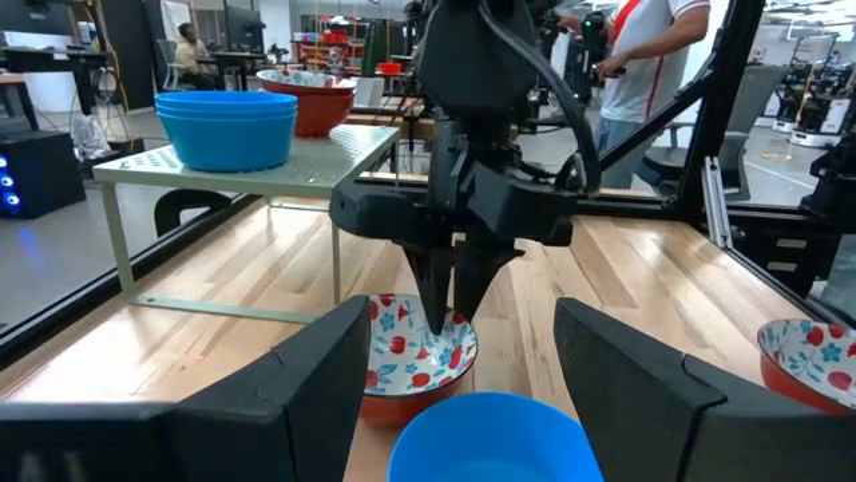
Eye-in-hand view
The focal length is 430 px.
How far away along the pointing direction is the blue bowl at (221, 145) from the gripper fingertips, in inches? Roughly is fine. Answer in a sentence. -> Looking down the gripper's axis, the fingertips are behind the blue bowl at (221, 145) by 11 in.
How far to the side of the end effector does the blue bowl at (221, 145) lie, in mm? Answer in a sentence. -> The lateral offset of the blue bowl at (221, 145) from the gripper fingertips is 186 mm left.
